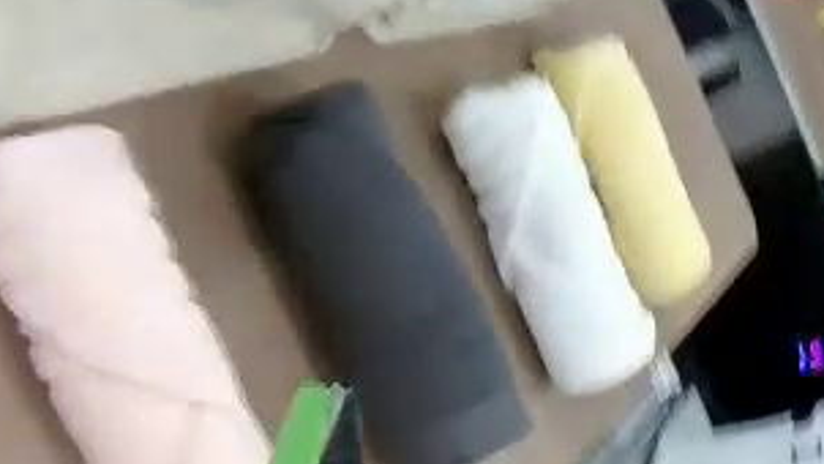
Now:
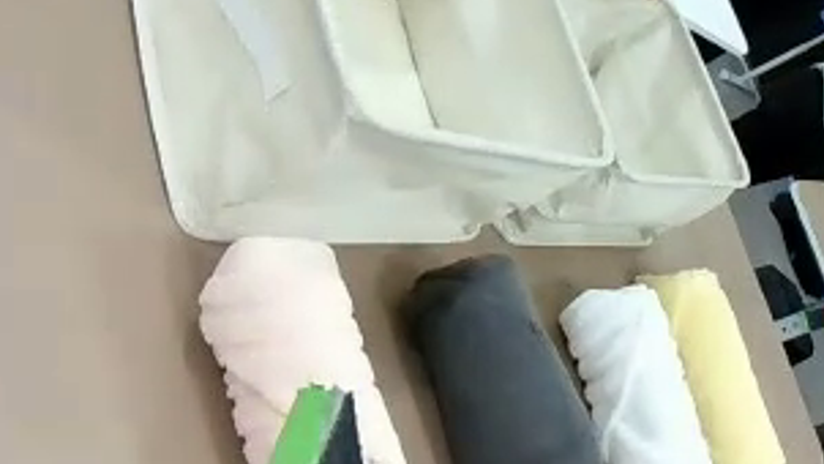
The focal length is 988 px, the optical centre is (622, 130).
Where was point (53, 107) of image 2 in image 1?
out of view
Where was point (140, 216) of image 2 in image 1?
out of view
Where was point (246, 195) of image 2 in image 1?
[9, 75]
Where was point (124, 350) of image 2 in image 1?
out of view
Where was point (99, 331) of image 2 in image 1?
out of view
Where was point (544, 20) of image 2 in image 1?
out of view
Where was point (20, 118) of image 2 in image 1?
out of view
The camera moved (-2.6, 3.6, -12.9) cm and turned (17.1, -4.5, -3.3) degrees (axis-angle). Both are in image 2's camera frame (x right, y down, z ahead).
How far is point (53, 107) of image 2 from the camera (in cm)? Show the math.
In image 1: out of view, so can't triangulate
Depth by eye ≈ 43.7 cm
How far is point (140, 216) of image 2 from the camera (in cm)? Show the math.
In image 1: out of view, so can't triangulate
Depth by eye ≈ 46.2 cm
